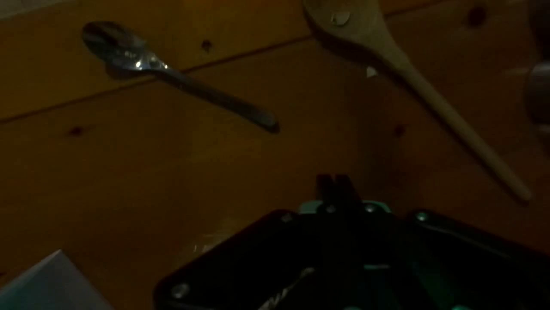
How far from the camera would you say the metal spoon located at (189, 83) is (centimeters)?
Answer: 27.7
How far from the camera would you say point (222, 168) is (centimeters)?
Answer: 29.7
How far from the camera would you say point (119, 108) is (centimeters)?
Answer: 28.2
How far from the camera would you say point (65, 219) is (centimeters)?
Answer: 29.3
